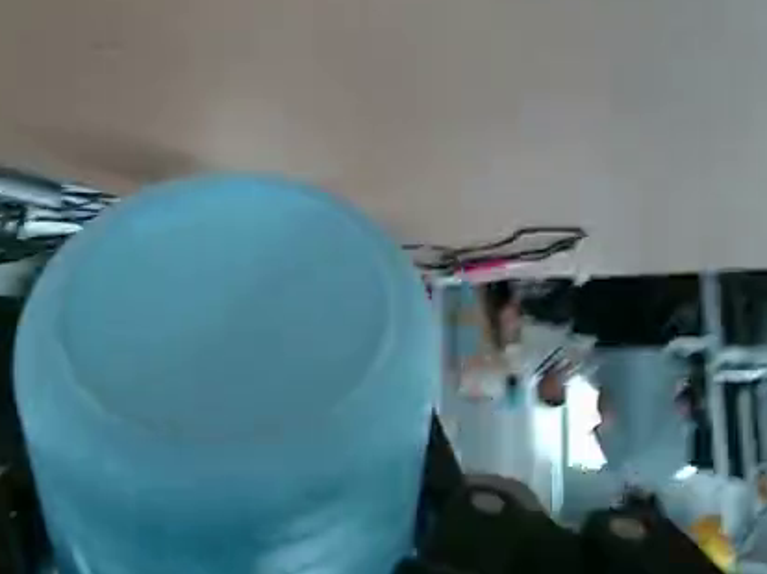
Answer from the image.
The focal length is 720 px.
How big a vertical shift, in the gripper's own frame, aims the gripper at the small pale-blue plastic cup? up: 3.6 cm
